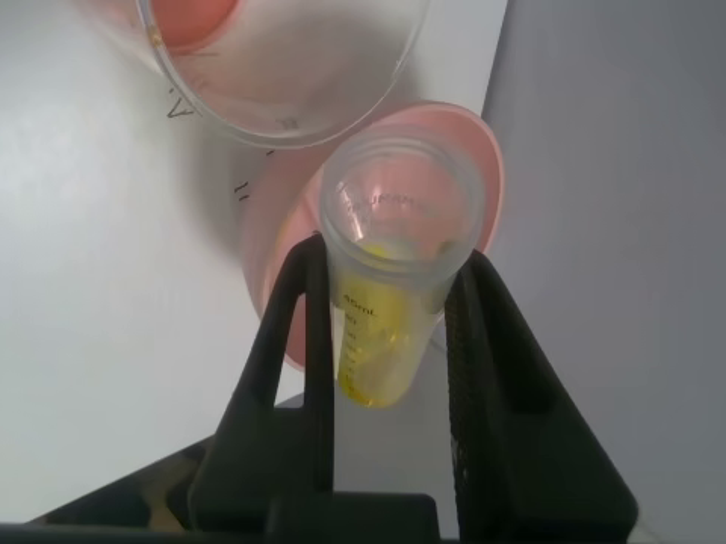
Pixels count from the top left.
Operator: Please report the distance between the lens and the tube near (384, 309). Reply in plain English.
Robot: The scene depth at the tube near (384, 309) is 11.1 cm.
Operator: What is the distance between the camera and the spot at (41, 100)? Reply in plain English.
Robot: Along the camera's viewing axis, the spot at (41, 100) is 17.8 cm out.
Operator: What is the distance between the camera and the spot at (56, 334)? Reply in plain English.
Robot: The estimated depth of the spot at (56, 334) from the camera is 23.0 cm.
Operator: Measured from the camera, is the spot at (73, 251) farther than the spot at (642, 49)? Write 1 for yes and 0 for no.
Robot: 0
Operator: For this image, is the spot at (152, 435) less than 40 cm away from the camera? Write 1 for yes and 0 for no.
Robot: 1
